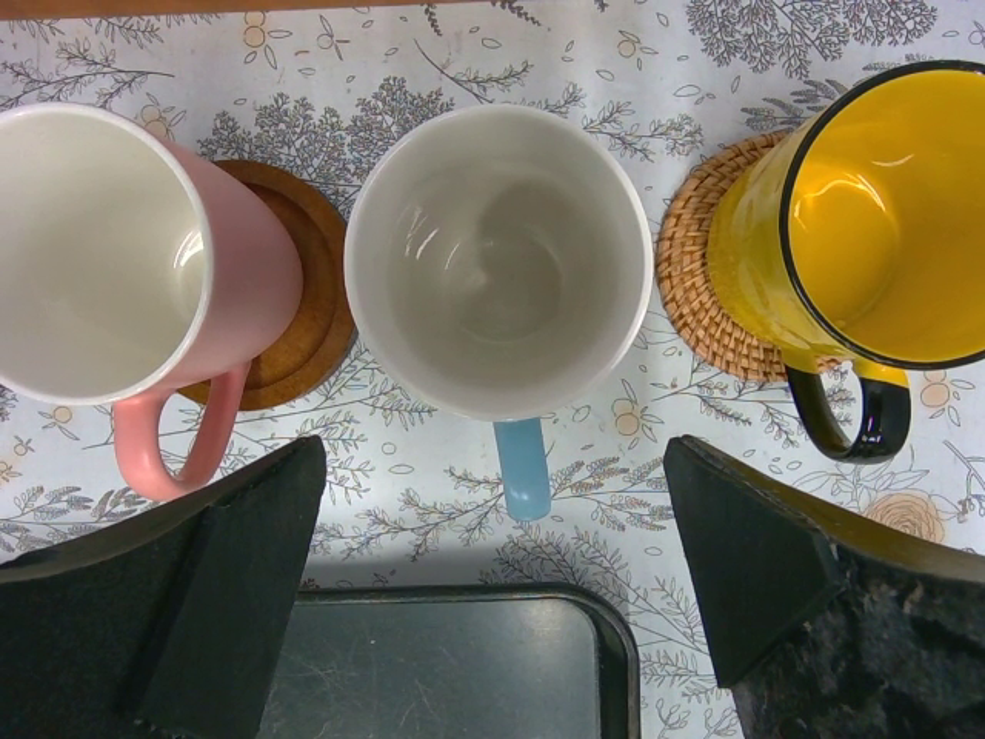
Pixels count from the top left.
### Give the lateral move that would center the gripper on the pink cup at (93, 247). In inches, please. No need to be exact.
5 in left

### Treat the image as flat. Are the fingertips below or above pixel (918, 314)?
below

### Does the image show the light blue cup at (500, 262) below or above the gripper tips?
above

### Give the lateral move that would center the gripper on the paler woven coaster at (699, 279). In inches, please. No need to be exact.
3 in right

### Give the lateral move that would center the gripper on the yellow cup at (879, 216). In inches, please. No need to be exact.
6 in right

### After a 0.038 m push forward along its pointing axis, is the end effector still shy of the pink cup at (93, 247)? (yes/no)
yes

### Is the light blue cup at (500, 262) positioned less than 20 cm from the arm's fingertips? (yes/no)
yes

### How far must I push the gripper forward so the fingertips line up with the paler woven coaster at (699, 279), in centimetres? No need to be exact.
about 12 cm

